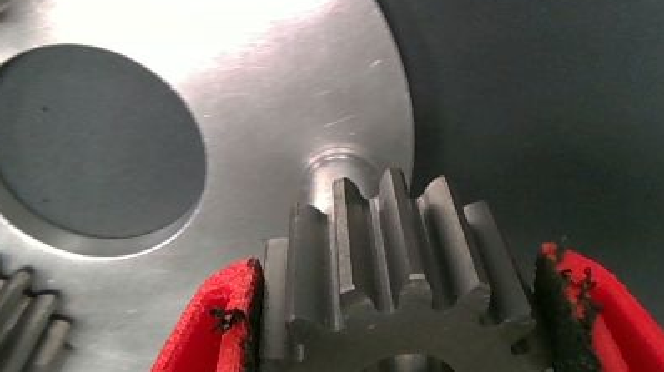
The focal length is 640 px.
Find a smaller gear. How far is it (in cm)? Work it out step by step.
Pixel: (402, 351)
Edges: (263, 339), (529, 307)
Size in the image = sqrt((529 - 263)^2 + (339 - 307)^2) = 268 px
Physical size: about 3.5 cm
Depth = focal length * physical size / size in the image = 640 * 3.5 / 268 = 8.4 cm
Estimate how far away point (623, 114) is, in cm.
14.3
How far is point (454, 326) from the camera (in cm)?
8.1
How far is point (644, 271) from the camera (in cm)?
16.2
